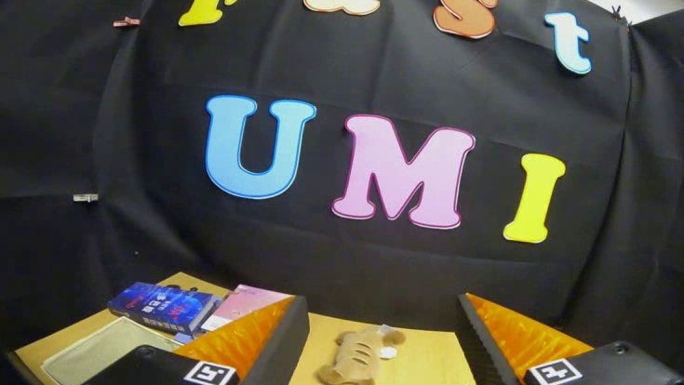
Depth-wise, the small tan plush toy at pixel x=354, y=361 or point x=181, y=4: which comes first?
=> It's the small tan plush toy at pixel x=354, y=361.
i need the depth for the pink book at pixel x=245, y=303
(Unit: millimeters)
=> 650 millimeters.
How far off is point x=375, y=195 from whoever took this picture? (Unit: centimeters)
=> It's 80.8 centimeters away.
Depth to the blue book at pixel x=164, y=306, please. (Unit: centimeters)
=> The blue book at pixel x=164, y=306 sits about 60.4 centimeters away.
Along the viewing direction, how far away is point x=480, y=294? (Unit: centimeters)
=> 79.8 centimeters from the camera.
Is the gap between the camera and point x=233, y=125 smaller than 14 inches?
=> No
